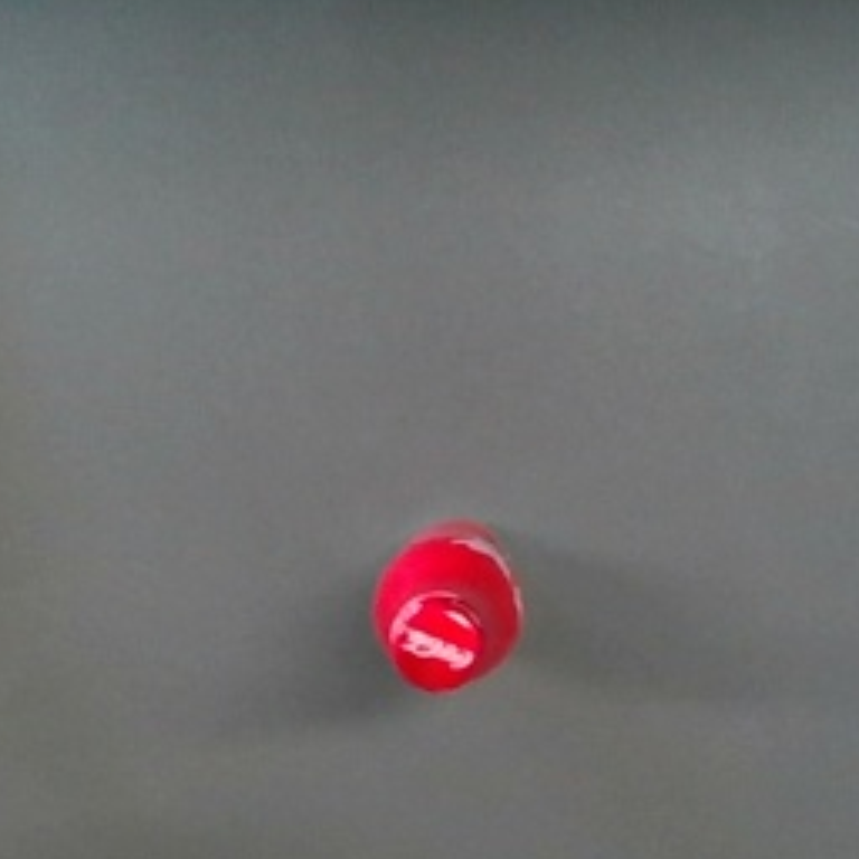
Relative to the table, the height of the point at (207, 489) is 0.0 inches.
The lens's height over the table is 21.7 inches.
